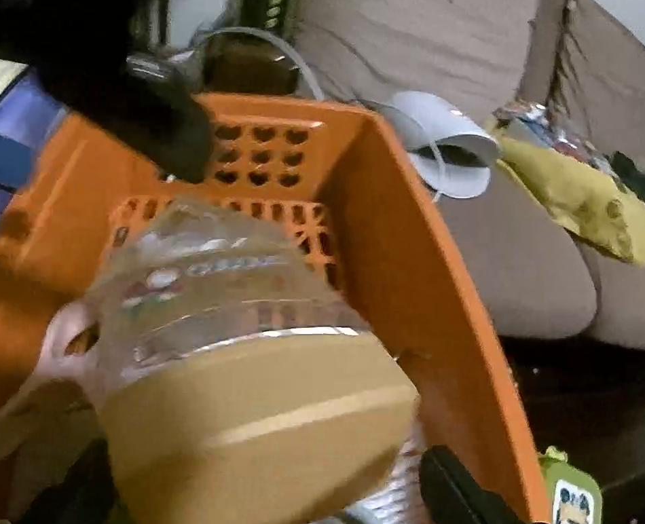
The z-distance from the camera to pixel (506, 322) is 0.578 m.
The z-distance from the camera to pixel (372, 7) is 0.684 m.
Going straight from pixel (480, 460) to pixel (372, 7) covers 0.778 m.
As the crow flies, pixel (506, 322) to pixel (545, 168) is 0.330 m.
